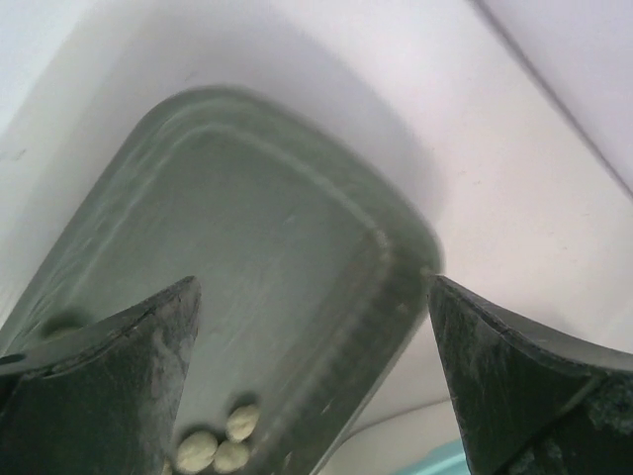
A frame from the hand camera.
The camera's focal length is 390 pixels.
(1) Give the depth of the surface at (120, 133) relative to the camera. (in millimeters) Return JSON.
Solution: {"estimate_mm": 265}
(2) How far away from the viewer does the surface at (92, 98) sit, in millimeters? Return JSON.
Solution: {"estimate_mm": 254}
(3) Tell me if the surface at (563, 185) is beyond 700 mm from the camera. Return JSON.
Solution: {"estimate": false}
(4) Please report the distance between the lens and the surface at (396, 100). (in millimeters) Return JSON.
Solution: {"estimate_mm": 328}
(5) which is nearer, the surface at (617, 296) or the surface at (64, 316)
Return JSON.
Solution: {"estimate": "surface at (64, 316)"}
